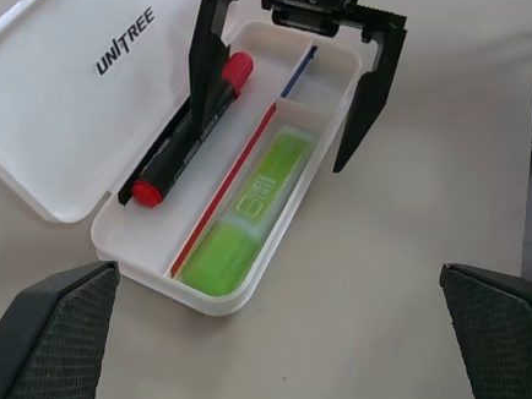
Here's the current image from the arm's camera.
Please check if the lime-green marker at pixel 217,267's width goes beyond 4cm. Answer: No.
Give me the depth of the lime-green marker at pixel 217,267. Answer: 26.0cm.
